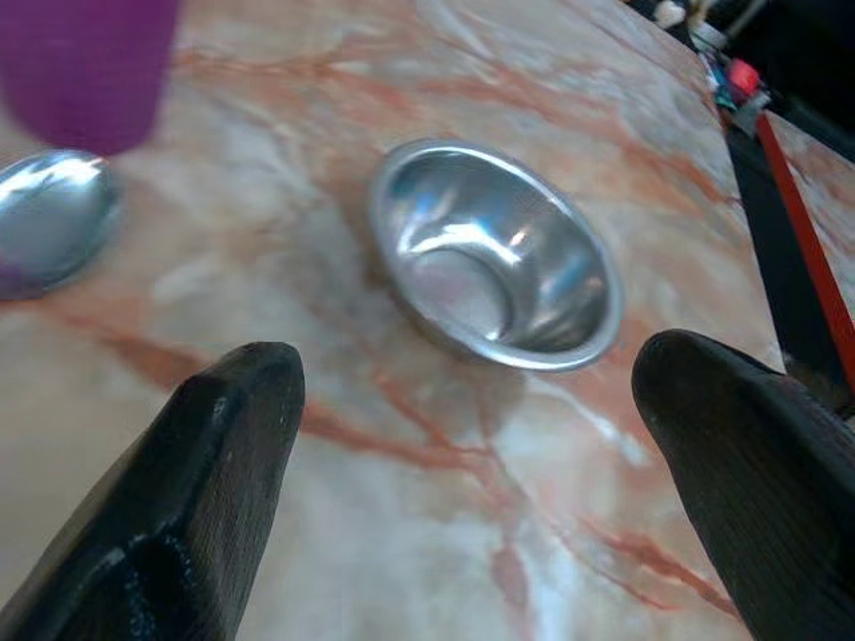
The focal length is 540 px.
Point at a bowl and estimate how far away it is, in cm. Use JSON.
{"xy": [494, 261], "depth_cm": 26.9}
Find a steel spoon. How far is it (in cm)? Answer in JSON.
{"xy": [47, 235], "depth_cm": 17.2}
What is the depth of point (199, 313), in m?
0.20
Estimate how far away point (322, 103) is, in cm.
29.7
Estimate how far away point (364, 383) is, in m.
0.21
